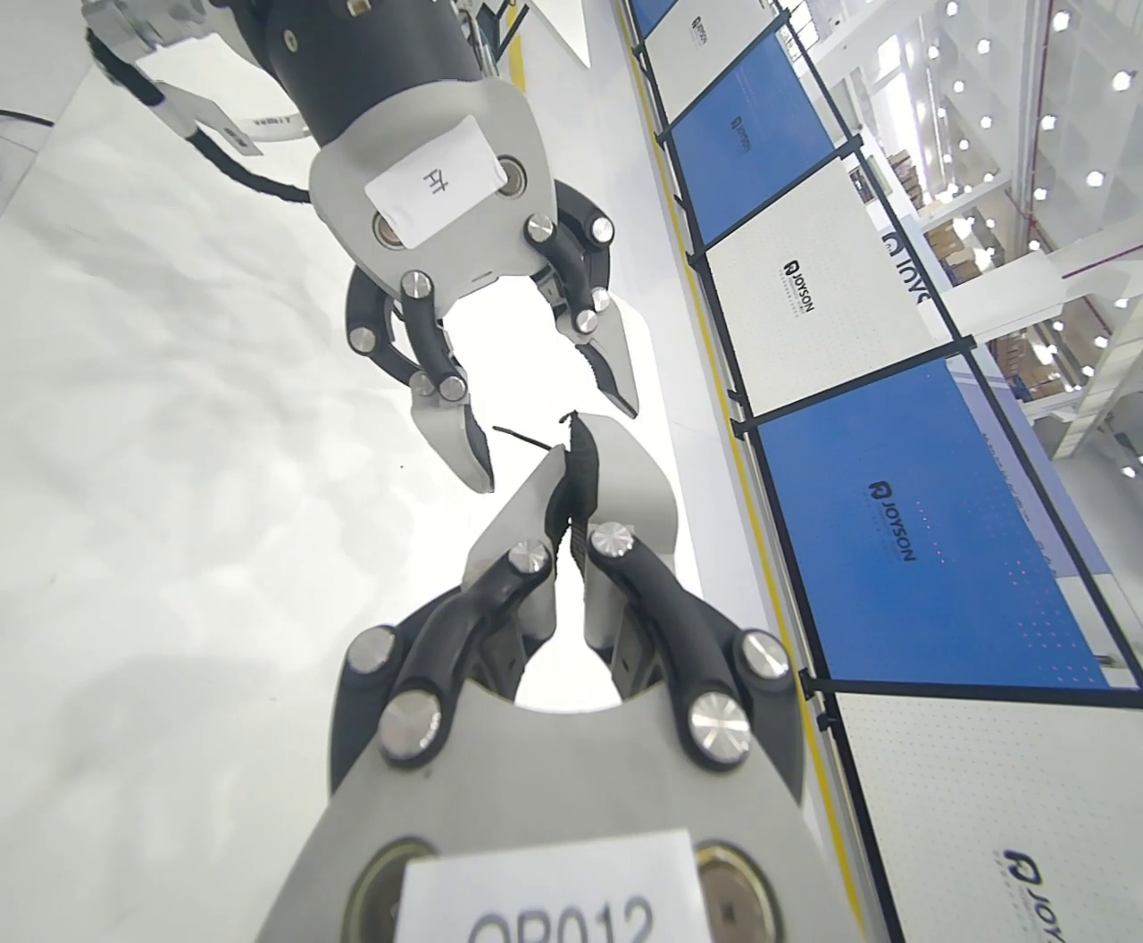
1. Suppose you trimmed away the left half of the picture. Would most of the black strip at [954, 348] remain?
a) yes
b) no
a
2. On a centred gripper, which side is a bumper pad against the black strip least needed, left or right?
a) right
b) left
b
